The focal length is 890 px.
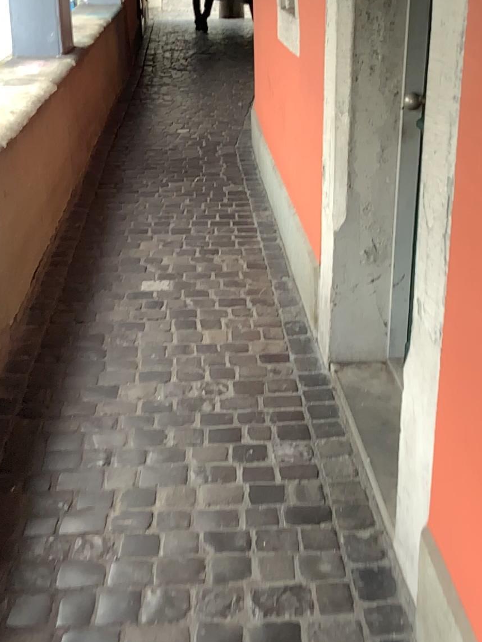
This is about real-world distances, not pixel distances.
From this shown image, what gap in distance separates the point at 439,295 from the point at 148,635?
0.89 meters

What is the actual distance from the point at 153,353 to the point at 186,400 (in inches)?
12.9

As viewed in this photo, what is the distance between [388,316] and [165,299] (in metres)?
0.98

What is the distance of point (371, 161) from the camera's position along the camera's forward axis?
2516 mm

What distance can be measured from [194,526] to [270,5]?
7.80 feet

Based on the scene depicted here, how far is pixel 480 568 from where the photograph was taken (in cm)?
141

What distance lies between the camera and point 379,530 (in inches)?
82.5

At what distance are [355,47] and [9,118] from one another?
1.50 m

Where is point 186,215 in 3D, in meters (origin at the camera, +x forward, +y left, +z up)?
(4.26, 0.26, 0.50)

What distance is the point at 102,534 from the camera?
2.12m

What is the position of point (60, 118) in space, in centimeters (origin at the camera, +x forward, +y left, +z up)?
(423, 85, 96)

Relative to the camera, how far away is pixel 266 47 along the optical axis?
3.82 metres

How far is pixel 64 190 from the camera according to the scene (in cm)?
421

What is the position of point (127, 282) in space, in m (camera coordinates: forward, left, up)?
(3.49, 0.44, 0.15)

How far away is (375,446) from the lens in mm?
2414

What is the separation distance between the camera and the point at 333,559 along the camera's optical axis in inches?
79.6

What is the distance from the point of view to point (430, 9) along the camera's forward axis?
7.22 feet
